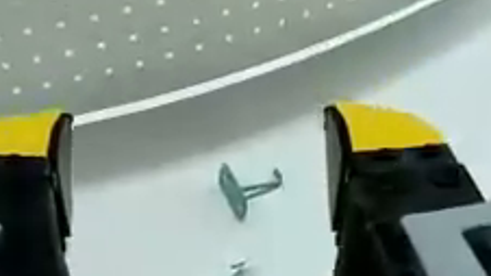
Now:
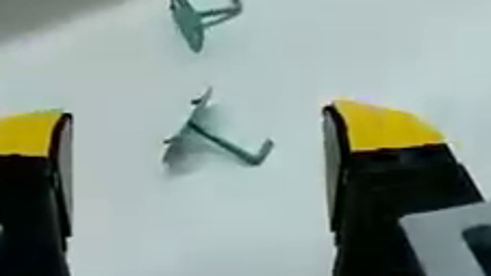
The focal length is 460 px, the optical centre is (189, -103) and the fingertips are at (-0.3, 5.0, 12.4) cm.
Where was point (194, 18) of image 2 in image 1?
[239, 191]
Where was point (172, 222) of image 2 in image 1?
out of view
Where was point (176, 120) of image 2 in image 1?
out of view
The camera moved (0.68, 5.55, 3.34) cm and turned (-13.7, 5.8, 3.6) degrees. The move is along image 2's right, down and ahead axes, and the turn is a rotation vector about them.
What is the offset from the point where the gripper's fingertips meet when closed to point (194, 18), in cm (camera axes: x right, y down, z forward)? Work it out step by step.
In image 1: (239, 191)
Lens distortion: too large to triangulate
Estimated depth ≈ 25.3 cm
Right of the camera = (x - centre x) * depth / focal length = (194 - 189) * 25.3 / 460 = 0.3 cm
Down from the camera = (y - centre y) * depth / focal length = (18 - (-103)) * 25.3 / 460 = 6.7 cm
Offset = (right, down, depth) - fingertips = (0.3, 6.7, 25.3) - (-0.3, 5.0, 12.4) = (0.6, 1.7, 12.9) cm
Between the fingers? no
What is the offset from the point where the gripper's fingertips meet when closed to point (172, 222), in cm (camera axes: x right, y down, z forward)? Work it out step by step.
In image 1: out of view, so can't triangulate
Estimated depth ≈ 16.8 cm
Right of the camera ≈ -0.8 cm
Down from the camera ≈ 14.5 cm
Offset = (right, down, depth) - fingertips = (-0.8, 14.5, 16.8) - (-0.3, 5.0, 12.4) = (-0.5, 9.5, 4.4) cm
Between the fingers? no
